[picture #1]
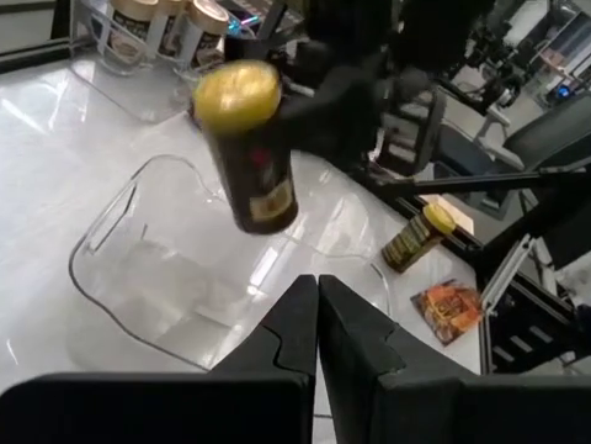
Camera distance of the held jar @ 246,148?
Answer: It's about 218mm away.
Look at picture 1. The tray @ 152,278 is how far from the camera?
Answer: Depth: 387mm.
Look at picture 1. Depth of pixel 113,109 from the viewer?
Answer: I'd say 520mm.
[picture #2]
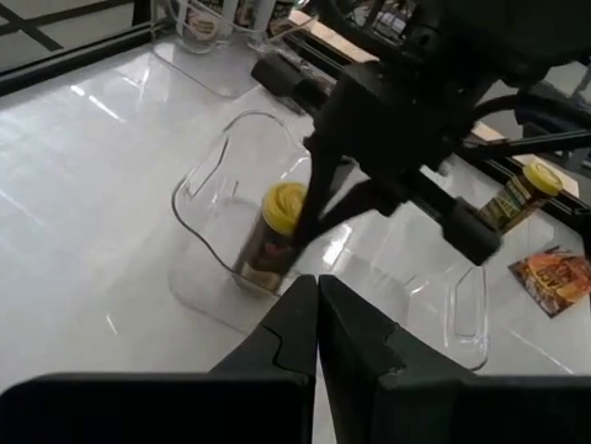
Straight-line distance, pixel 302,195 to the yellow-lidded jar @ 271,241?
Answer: 40mm
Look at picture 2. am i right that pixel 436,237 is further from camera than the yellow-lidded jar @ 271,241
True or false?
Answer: True
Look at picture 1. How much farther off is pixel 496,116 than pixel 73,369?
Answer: Around 1940mm deeper.
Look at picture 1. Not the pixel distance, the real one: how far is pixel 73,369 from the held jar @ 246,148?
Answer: It comes to 226mm.
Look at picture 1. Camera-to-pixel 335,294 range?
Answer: It's 90mm away.
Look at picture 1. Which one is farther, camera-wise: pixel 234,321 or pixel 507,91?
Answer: My answer is pixel 507,91.
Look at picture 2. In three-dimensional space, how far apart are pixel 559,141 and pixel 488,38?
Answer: Around 528mm.
